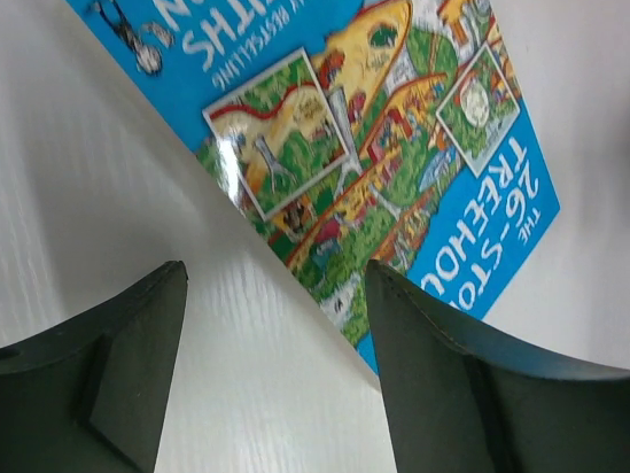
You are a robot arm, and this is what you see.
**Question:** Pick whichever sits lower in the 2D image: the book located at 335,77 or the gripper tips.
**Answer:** The gripper tips

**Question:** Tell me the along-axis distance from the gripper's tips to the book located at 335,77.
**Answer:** 4.5 cm

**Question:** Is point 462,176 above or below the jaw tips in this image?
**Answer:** Above

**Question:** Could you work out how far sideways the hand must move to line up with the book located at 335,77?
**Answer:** Right: 1.9 cm

